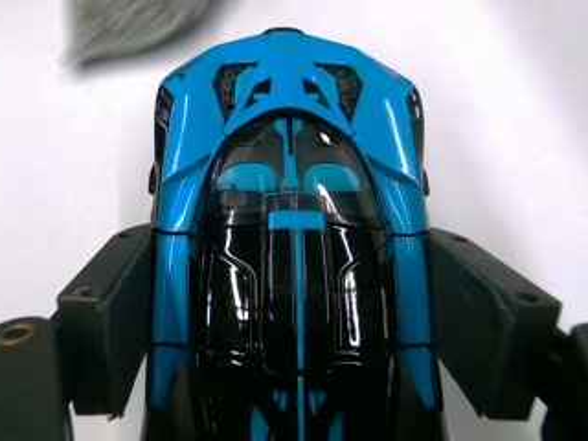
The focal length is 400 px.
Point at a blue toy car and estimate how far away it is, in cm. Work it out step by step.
Pixel: (287, 180)
Edge pixels: (155, 234), (425, 234)
Span in pixels = 425 − 155 = 270 px
Physical span ≈ 5.6 cm
Depth = focal length × physical span ÷ span in pixels = 400 × 5.6 ÷ 270 = 8.3 cm
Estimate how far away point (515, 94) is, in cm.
14.2
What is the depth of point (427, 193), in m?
0.126
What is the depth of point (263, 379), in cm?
7.2
